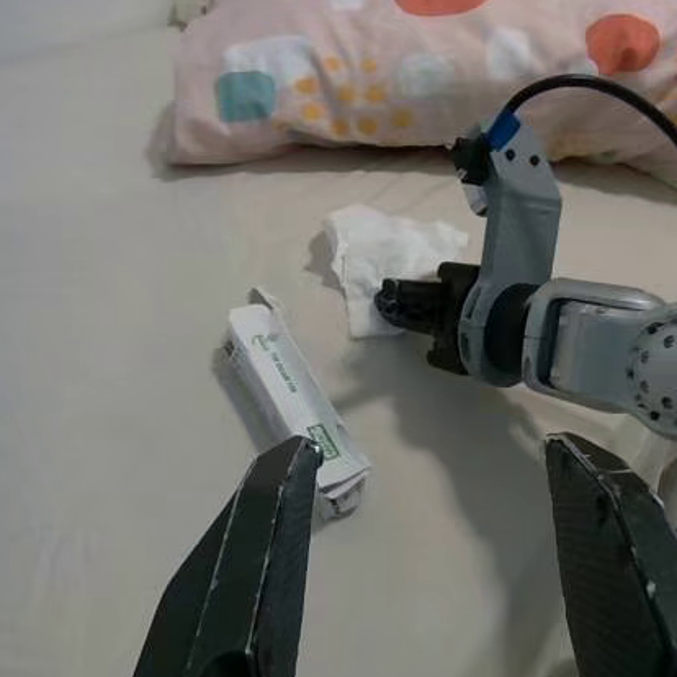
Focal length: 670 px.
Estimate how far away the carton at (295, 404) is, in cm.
38.9
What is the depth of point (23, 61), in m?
0.816
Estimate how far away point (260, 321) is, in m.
0.409
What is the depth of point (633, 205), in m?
0.590
